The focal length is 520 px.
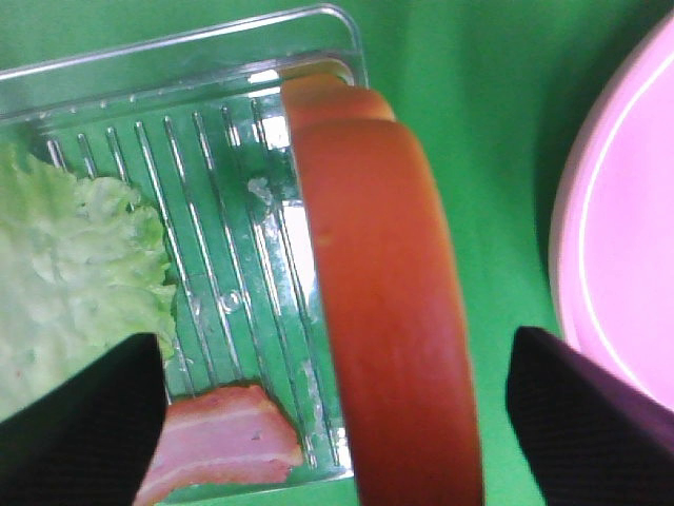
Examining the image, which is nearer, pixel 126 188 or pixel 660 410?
pixel 660 410

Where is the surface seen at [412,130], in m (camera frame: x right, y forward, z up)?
(0.029, 0.195, 0.037)

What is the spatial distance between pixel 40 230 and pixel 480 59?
0.548ft

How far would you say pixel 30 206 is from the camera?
7.11 inches

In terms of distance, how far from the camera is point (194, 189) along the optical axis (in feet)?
0.66

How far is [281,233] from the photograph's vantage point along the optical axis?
0.673ft

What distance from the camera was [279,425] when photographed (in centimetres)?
22.5

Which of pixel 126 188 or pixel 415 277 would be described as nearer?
pixel 415 277

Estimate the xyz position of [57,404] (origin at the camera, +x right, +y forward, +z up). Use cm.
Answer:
(-4.5, 8.6, -2.8)

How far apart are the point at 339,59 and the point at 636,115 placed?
10.4 centimetres

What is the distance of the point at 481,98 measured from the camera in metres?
0.19

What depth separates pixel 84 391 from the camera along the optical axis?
9.0cm

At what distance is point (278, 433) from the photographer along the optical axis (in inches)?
8.90

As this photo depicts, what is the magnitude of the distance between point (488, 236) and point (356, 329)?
6.05 inches

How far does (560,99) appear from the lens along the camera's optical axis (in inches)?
7.54

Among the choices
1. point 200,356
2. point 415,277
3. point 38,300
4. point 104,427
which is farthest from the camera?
point 200,356

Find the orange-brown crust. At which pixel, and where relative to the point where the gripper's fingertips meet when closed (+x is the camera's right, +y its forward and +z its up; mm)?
(383, 316), offset (6, -56, 21)

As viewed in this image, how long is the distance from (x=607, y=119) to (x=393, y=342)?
5.37 inches
